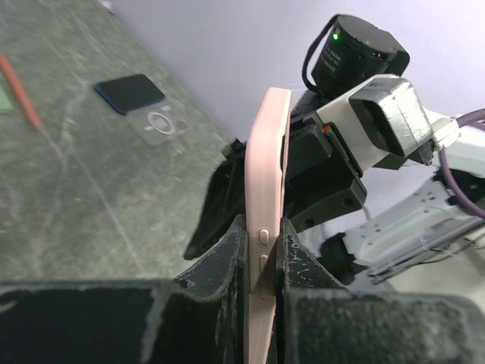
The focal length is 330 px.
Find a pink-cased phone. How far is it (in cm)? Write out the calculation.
Pixel: (265, 153)
Opposite edges: (246, 224), (279, 227)
Apparent size = √((279 - 246)² + (227 - 224)²) = 33 px
Actual size ≈ 1.1 cm
Depth = focal length · actual size / apparent size = 330 · 1.1 / 33 = 11.0 cm
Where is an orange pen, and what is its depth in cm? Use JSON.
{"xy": [9, 73], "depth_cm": 44.8}
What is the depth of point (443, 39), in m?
0.70
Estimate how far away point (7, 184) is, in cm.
37.4
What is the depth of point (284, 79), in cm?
79.4
